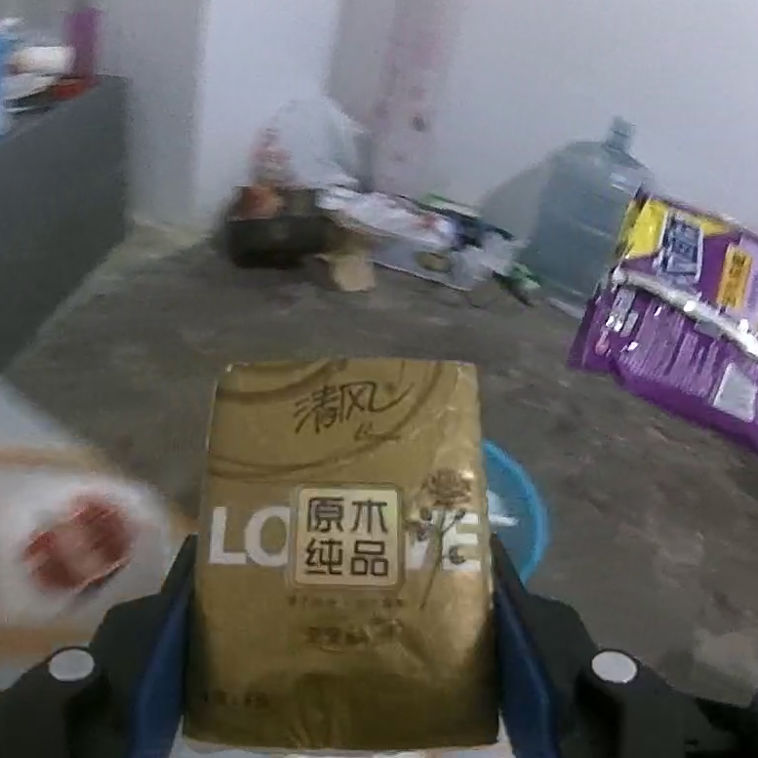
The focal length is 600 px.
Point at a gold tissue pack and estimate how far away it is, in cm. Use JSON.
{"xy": [340, 612], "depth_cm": 9.5}
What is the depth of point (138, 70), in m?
1.162
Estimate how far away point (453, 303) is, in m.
1.341
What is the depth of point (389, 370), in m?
0.114
